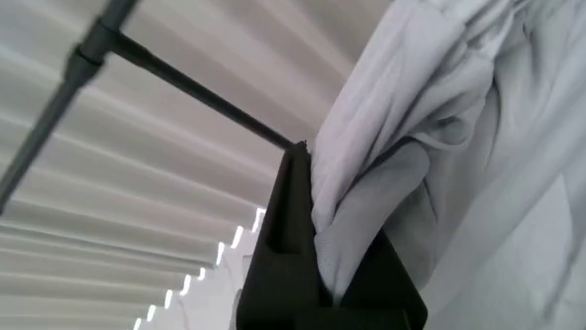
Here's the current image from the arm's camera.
Looking at the spot at pixel x=65, y=237 and the spot at pixel x=198, y=49, what sits nearer the lens is the spot at pixel x=198, y=49.
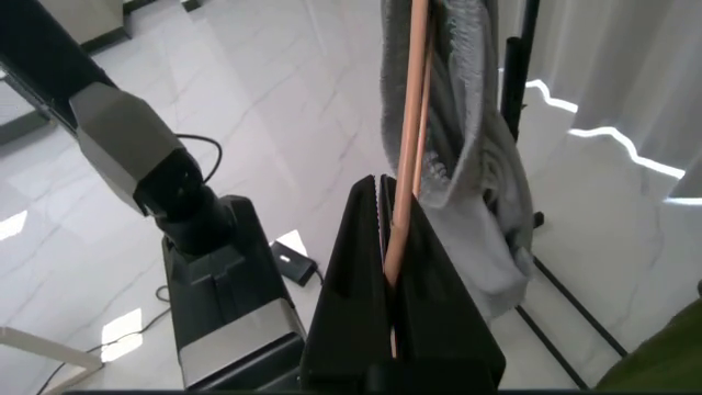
Looking at the spot at pixel x=154, y=63 and the spot at pixel x=34, y=217, what sits nearer the lens is the spot at pixel x=34, y=217.
